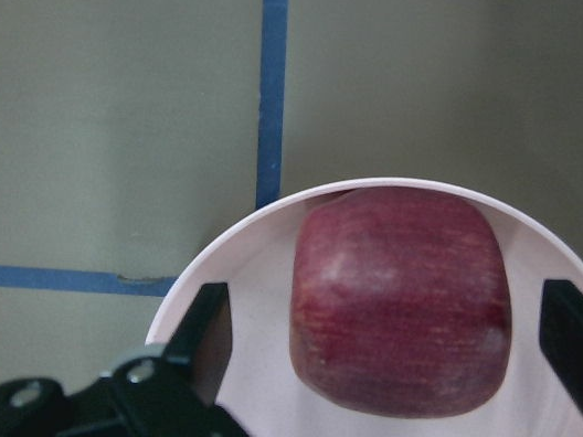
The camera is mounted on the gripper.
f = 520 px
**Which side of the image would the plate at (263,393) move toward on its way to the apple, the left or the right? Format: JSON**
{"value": "right"}

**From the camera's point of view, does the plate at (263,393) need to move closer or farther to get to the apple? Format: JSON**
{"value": "closer"}

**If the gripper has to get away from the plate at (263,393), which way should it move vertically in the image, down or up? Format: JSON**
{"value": "up"}

